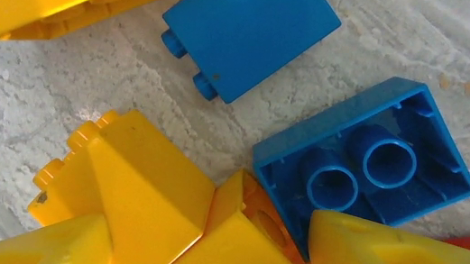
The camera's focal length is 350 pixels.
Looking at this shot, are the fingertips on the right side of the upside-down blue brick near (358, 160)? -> no
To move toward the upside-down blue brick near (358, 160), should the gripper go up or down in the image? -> up
